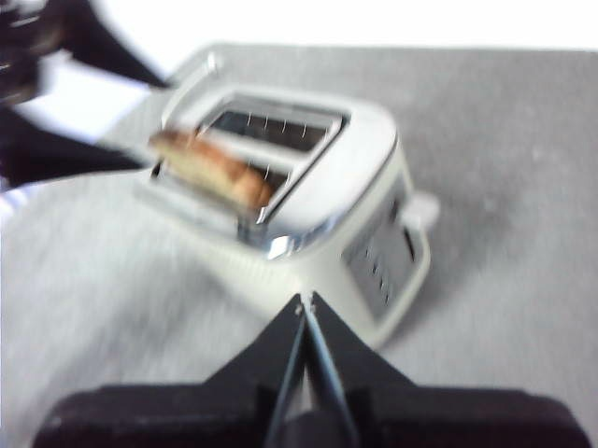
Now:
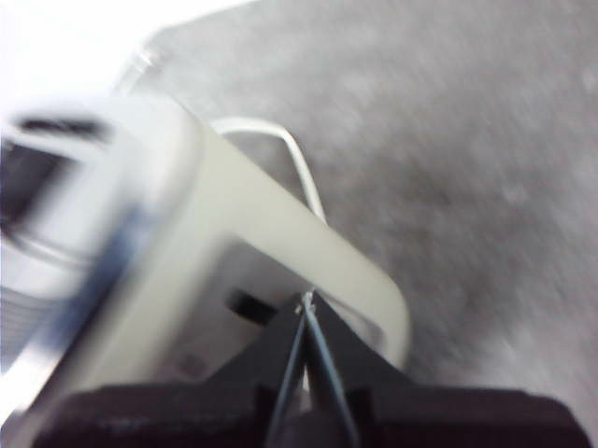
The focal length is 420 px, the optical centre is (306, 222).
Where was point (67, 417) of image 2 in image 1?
on the gripper
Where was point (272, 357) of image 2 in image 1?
on the gripper
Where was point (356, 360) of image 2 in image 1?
on the gripper
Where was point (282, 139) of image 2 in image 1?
hidden
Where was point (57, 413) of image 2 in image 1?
on the gripper
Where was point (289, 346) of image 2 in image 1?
on the gripper
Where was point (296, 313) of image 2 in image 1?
on the gripper
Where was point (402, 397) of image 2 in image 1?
on the gripper
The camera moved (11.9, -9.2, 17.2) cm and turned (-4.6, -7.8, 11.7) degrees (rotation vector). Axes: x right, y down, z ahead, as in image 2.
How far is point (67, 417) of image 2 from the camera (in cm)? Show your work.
Same point in image 1: it moves with the camera, so can't triangulate
Estimated depth ≈ 5.3 cm
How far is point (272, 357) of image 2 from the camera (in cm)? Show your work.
Same point in image 1: it moves with the camera, so can't triangulate
Estimated depth ≈ 8.9 cm
